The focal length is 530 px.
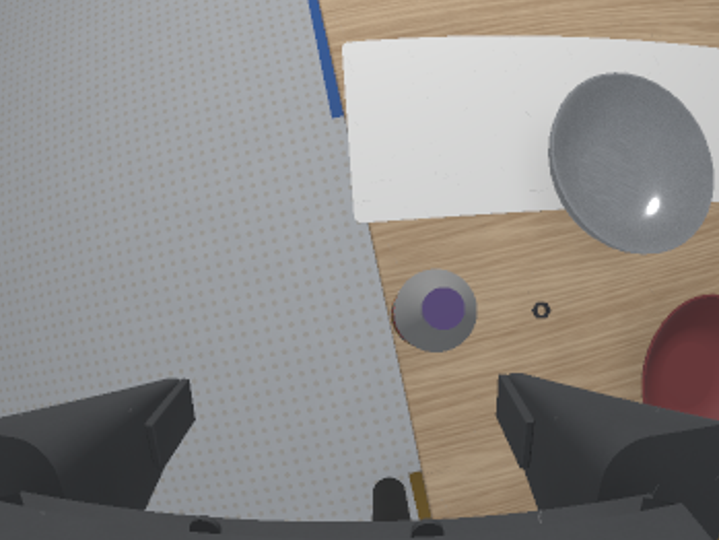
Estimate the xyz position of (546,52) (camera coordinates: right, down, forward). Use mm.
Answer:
(213, -246, 543)

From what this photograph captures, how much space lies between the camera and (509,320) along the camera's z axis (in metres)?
0.513

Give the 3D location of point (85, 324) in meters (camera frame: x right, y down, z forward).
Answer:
(-0.821, 0.165, 1.444)

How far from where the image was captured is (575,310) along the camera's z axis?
1.678ft

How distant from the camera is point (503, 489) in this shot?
1.620 feet

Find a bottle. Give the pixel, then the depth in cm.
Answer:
[435, 312], 36.7 cm

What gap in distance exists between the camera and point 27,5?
5.204ft

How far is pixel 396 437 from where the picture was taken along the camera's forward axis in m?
1.386

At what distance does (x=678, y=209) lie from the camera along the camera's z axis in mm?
484

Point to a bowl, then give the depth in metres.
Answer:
[631, 163], 0.522 metres

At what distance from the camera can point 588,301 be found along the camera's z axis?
1.680 feet

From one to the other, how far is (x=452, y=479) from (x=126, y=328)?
1.217 m

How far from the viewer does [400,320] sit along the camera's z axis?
40.7 centimetres
